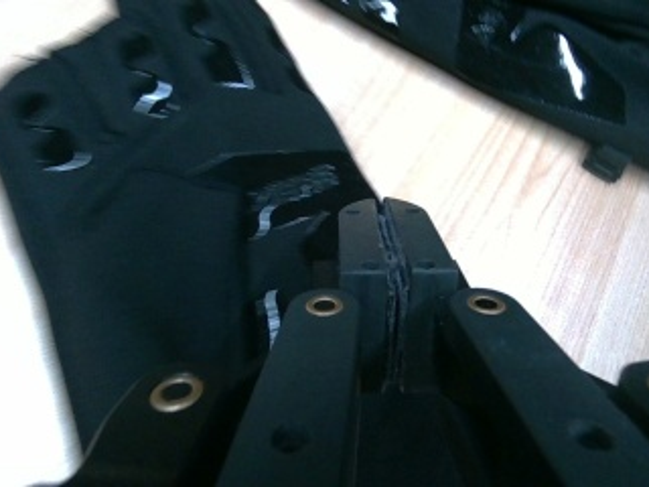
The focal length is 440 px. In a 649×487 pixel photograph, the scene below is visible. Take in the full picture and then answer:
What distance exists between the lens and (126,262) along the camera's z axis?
12.0cm

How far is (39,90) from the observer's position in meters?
0.139

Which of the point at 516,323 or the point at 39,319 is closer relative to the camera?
the point at 516,323

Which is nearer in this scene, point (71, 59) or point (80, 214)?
point (80, 214)

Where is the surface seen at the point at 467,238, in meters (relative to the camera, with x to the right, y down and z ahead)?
(0.047, -0.002, 0.143)

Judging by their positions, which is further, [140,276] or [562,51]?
[562,51]

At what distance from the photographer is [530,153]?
0.516ft

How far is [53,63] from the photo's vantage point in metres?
0.146

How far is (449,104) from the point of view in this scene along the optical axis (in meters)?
0.162

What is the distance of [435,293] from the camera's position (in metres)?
0.083

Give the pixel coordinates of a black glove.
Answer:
(149, 214)

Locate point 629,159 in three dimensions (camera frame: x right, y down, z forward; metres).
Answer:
(0.110, -0.030, 0.151)

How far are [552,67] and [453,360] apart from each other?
13.4cm

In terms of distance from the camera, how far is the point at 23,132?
132 mm

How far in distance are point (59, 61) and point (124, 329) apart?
3.75 inches

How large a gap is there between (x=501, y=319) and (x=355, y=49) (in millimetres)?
131

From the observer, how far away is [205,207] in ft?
0.431

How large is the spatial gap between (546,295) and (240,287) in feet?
0.315
